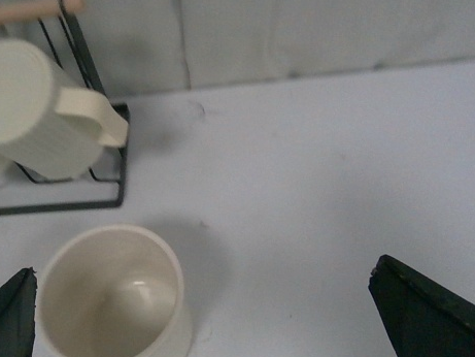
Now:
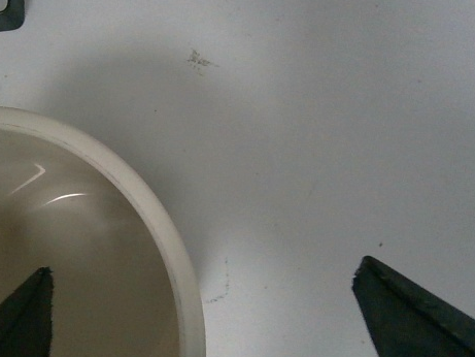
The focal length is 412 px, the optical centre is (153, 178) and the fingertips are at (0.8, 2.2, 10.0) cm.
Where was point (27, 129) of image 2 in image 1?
[135, 230]
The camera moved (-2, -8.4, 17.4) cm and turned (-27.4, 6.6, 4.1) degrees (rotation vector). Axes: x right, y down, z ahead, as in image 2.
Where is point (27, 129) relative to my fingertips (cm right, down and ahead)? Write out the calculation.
In image 1: (135, 230)
Lens distortion: small
Corrected for the turn = (135, 230) rotated by (27.4, -6.6, -4.1) degrees = (80, 29)
Disparity in y = 29 − 129 = -100 px
Pixels from centre = 29 − 178 = -149 px
Depth = (focal length × move down − pixels from centre × move ahead) / disparity = (412 × (-8.4) − (-149) × 17.4) / (-100) = (-3460.8 − (-2592.6)) / (-100) = -868.2 / (-100) = 8.7 cm
Right of the camera = (x − centre x) × depth / focal length = (27 − 153) × 8.7 / 412 = -2.7 cm
Down from the camera = (y − centre y) × depth / focal length = (129 − 178) × 8.7 / 412 = -1.0 cm
From the fingertips = (right, down, depth) − fingertips = (-2.7, -1.0, 8.7) − (0.8, 2.2, 10.0) = (-3.5, -3.2, -1.3) cm
Between the fingers? no
